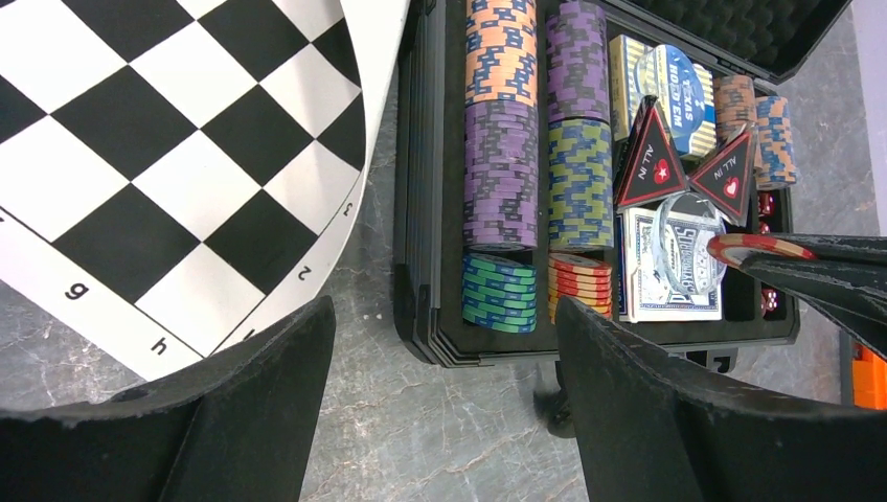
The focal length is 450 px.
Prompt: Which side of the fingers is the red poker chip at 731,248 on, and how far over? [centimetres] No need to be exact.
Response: 12 cm to the right

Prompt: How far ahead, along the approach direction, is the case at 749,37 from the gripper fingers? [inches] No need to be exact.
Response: about 11 in

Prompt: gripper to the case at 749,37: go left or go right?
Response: right

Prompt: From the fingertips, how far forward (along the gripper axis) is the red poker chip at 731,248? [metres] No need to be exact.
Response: about 0.04 m

